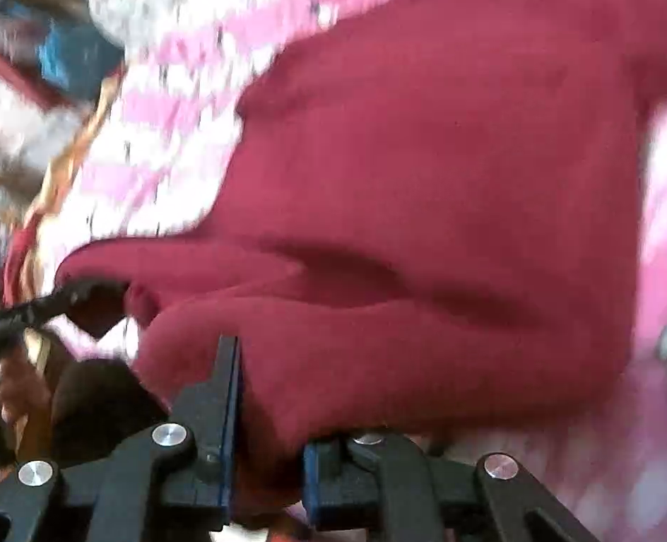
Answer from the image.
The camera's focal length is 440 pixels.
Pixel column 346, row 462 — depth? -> 8.2 cm
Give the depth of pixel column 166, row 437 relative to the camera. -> 7.5 cm
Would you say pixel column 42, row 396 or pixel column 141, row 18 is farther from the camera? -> pixel column 141, row 18
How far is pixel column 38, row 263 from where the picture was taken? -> 60.0 cm
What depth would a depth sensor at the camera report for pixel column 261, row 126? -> 38.7 cm
